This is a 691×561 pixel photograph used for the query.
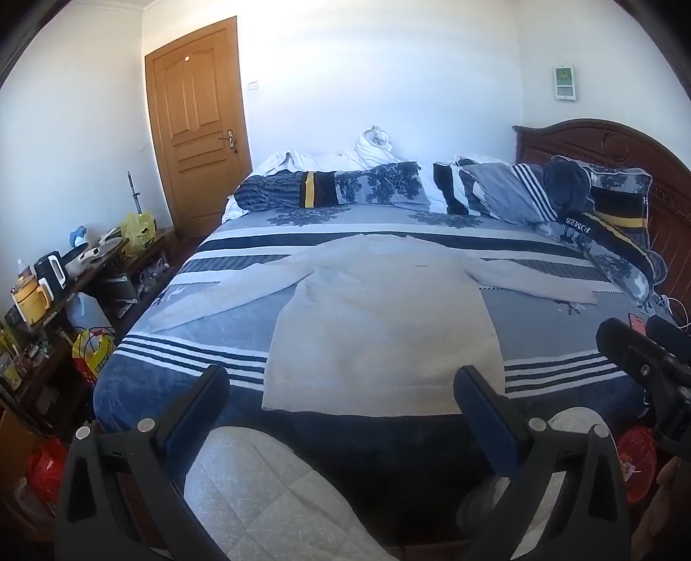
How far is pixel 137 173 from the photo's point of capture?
173.0 centimetres

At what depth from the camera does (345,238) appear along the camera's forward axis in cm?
88.8

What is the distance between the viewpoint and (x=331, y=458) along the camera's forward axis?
0.351 metres

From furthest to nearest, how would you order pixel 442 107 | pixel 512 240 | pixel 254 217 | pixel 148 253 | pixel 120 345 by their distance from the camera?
pixel 442 107 → pixel 148 253 → pixel 254 217 → pixel 512 240 → pixel 120 345

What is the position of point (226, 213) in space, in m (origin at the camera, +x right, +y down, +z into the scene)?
(-0.657, -0.424, 1.358)

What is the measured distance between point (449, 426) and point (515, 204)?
37.44 inches

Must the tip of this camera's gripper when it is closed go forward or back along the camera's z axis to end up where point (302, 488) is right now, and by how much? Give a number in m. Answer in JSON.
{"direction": "forward", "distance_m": 0.113}

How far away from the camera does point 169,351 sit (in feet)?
1.643

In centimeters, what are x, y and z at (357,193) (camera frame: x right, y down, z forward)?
(7.0, -44.5, 119.5)

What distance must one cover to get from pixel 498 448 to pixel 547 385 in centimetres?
47.9

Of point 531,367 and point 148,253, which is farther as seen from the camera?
point 148,253

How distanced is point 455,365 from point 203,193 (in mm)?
2577

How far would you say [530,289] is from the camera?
608 millimetres

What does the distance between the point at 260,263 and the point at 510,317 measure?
707mm

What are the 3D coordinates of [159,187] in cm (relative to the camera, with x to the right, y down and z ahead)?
(-186.4, -102.8, 208.5)

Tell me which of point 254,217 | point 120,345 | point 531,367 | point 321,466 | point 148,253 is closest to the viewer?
point 321,466

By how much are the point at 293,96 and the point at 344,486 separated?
7.674 feet

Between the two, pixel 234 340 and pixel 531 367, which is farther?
pixel 234 340

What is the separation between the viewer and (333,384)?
17.09 inches

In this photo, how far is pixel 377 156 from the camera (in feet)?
4.333

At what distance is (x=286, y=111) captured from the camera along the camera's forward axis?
177.9cm

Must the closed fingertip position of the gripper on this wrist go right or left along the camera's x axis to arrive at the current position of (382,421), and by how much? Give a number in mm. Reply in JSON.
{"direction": "right", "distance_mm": 64}

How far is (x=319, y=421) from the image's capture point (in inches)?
15.10

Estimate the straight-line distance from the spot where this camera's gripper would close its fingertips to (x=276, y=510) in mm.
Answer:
220

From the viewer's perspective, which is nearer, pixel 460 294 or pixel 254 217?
pixel 460 294

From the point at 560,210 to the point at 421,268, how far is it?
78.1cm

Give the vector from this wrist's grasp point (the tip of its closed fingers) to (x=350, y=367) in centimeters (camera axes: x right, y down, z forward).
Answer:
(1.3, 10.6, 33.0)
